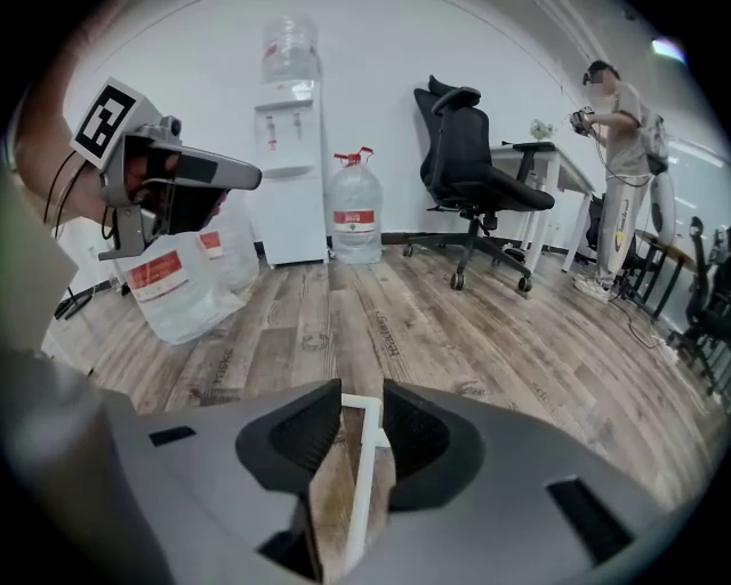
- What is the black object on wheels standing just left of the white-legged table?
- It is an office chair.
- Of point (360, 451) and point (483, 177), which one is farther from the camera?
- point (483, 177)
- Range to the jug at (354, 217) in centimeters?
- 72.6 cm
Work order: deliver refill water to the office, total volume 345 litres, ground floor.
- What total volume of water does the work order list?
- 345 litres
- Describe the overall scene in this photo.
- A wide-angle view shows a bright room with white walls, a water dispenser, big clear bottles with red labels, and black office chairs. A person in a dark cap stands at the right, and a hand holds a grey device with a black-and-white marker at the left. Grey gripper jaws with black tips fill the bottom of the view.
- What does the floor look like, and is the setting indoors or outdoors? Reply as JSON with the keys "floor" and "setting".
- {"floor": "wood-look planks with some printed words", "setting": "indoors"}
